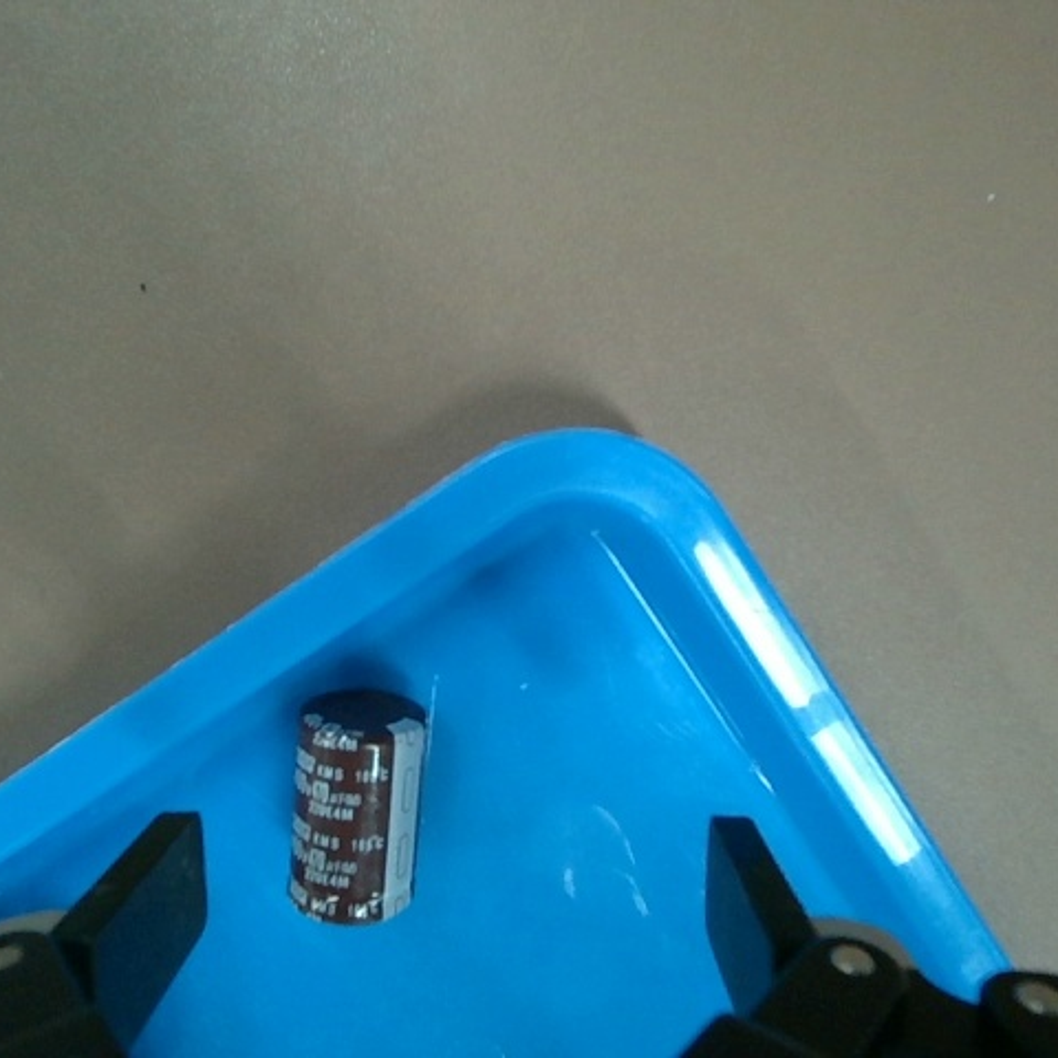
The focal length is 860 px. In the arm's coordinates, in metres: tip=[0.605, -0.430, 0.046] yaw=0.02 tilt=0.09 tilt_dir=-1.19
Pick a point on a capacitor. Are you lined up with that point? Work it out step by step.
Capacitor: at (358, 737)
Where the gripper would land: (462, 754)
Offset right in the picture ≈ -0.021 m
Offset up in the picture ≈ 0.017 m
Picture right, in the arm's axes = (cos(yaw), sin(yaw)) = (cos(0.02), sin(0.02)) = (1.000, 0.020)
Picture up, in the arm's axes = (-sin(yaw), cos(yaw)) = (-0.020, 1.000)
Move = offset right × picture right + offset up × picture up = -0.021 × (1.000, 0.020) + 0.017 × (-0.020, 1.000) = (-0.021, 0.017) m
Goal = tip + move = (0.605, -0.430) + (-0.021, 0.017) = (0.584, -0.413) m
Distance to move = √((-0.021)² + 0.017²) = 0.027 m
Lined up (within 0.02 m)? 0.027 ≥ 0.02, so no
